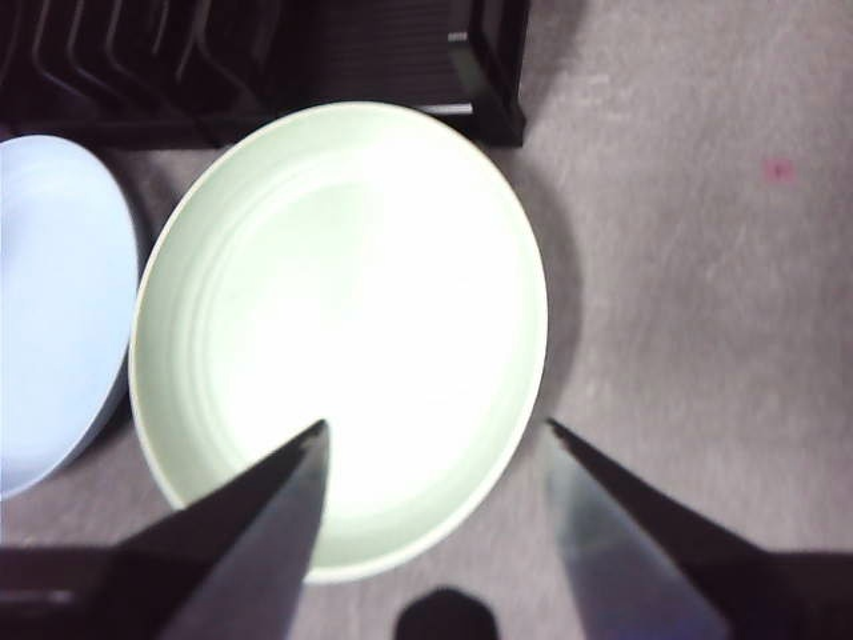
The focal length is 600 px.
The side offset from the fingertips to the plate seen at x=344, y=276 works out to 4.3 cm to the left.
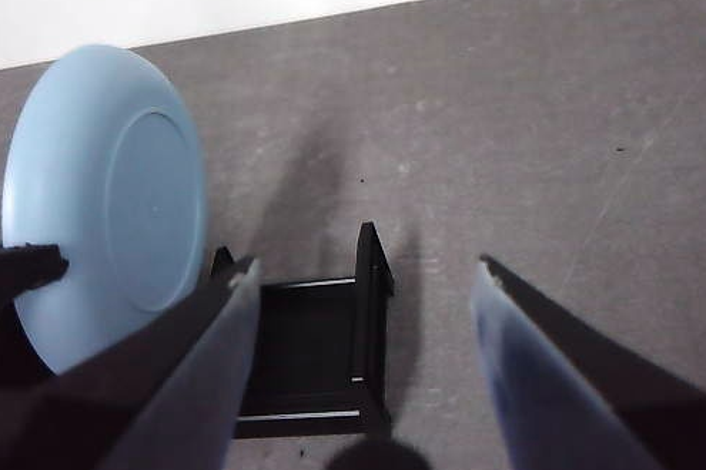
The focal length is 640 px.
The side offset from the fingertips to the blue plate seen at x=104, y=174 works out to 13.2 cm to the left.
